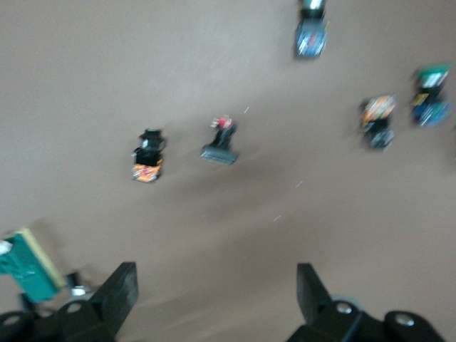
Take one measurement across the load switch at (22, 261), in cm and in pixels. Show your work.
True size ≈ 12.4 cm
Edges: (5, 237), (49, 299)
Apparent size = sqrt((49 - 5)^2 + (299 - 237)^2) = 76 px
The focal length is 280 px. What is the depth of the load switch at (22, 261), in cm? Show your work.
Depth = focal length * true size / apparent size = 280 * 12.4 / 76 = 45.7 cm
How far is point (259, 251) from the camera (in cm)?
47.7
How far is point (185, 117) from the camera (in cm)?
41.3
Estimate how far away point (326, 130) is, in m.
0.423
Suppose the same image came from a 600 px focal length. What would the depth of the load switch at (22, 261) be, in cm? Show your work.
Depth = focal length * true size / apparent size = 600 * 12.4 / 76 = 97.9 cm
